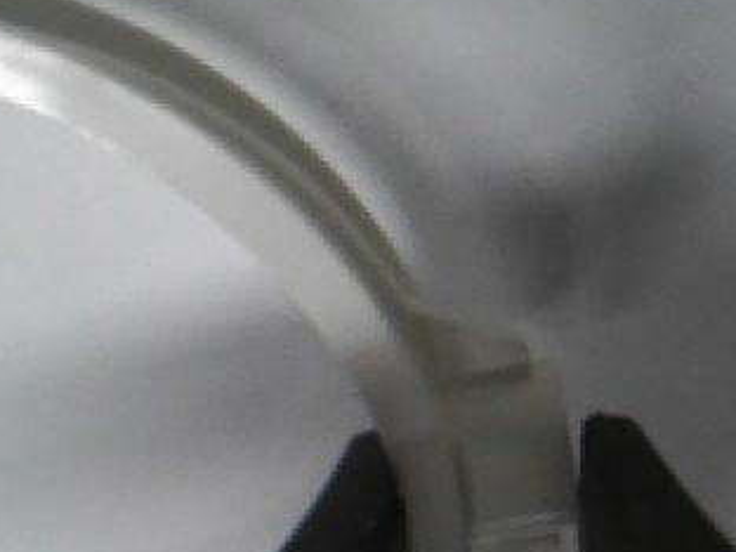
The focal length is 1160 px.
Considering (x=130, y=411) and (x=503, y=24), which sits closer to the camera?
(x=503, y=24)

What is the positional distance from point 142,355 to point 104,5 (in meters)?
0.04

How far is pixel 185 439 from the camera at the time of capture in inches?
5.99

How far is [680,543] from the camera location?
86mm

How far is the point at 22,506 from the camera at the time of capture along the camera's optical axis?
0.16m

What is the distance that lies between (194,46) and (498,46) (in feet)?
0.11

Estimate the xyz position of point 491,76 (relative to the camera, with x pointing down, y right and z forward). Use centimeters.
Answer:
(-2.3, 1.4, 13.1)

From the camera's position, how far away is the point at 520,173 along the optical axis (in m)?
0.14

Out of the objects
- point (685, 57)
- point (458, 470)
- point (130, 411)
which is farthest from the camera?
point (130, 411)

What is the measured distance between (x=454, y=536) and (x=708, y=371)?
0.199 feet

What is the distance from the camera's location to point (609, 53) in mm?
129

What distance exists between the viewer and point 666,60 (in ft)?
0.42

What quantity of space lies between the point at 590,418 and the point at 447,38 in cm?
4.6

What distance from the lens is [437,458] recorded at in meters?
0.11

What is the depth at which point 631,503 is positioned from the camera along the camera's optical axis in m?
0.09

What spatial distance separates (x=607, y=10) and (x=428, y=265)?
1.45 inches

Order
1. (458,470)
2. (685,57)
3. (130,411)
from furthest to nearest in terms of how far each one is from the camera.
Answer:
(130,411) > (685,57) > (458,470)

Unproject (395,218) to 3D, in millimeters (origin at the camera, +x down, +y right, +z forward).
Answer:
(-7, 3, 139)

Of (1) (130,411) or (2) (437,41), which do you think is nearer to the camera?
(2) (437,41)

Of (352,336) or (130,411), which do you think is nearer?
(352,336)

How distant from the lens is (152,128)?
11.4 centimetres

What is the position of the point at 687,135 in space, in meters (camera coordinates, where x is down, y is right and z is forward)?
(-0.016, 0.037, 0.131)
